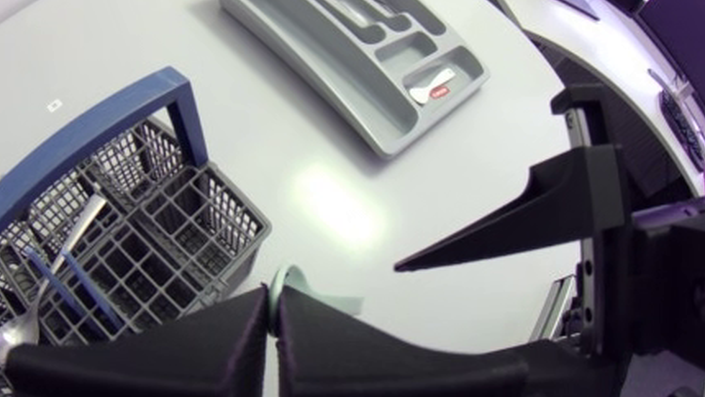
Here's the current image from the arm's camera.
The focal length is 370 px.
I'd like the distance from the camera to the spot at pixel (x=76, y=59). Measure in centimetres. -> In this image, the depth of the spot at pixel (x=76, y=59) is roughly 36.2 centimeters.
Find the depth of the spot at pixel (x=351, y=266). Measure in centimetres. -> From the lens, the spot at pixel (x=351, y=266) is about 36.8 centimeters away.
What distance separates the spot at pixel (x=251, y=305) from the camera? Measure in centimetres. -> Looking through the camera, the spot at pixel (x=251, y=305) is about 8.5 centimeters away.
